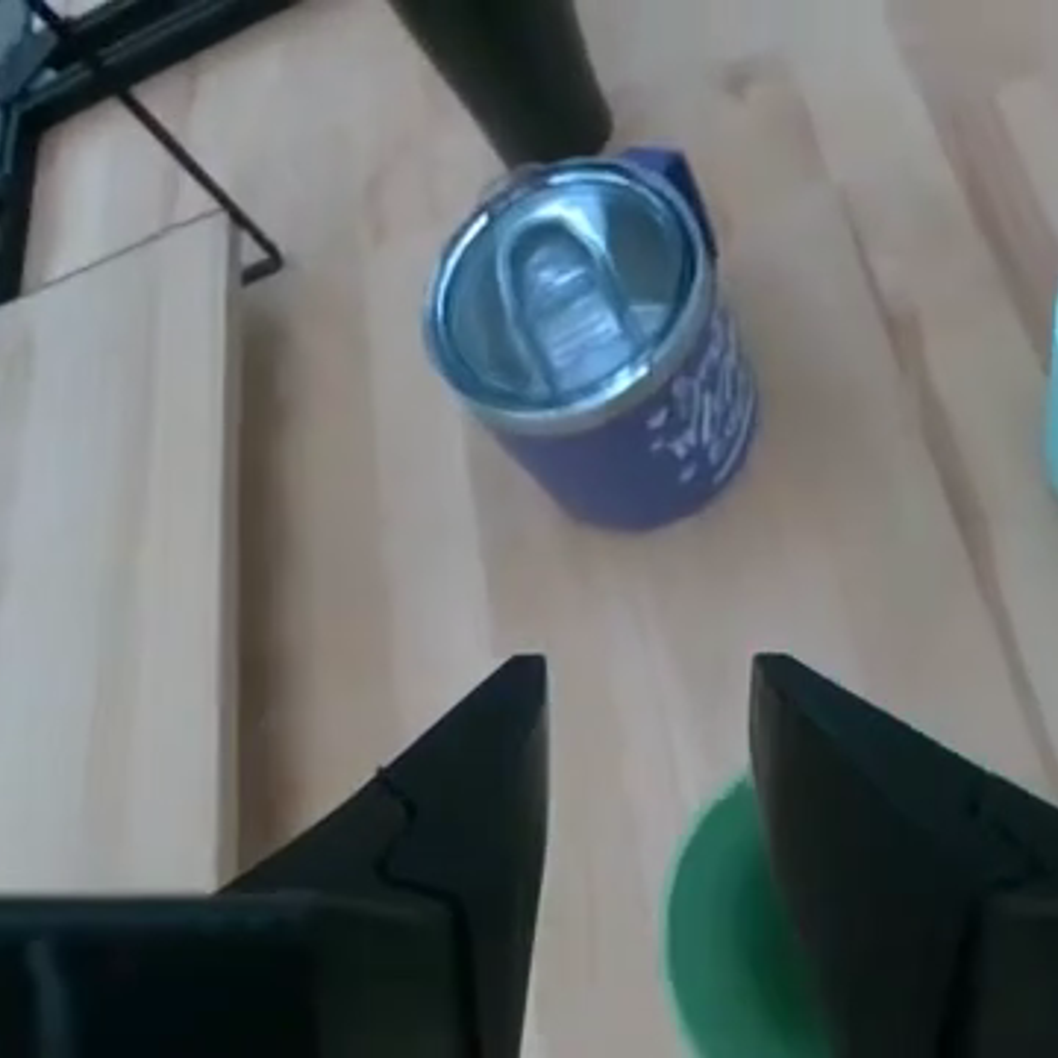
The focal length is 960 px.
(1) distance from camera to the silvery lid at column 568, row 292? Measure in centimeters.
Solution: 32 cm
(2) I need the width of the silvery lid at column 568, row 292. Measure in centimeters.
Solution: 10 cm
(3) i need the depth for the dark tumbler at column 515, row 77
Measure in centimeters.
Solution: 41 cm
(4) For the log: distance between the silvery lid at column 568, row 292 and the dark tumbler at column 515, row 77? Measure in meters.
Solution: 0.15 m
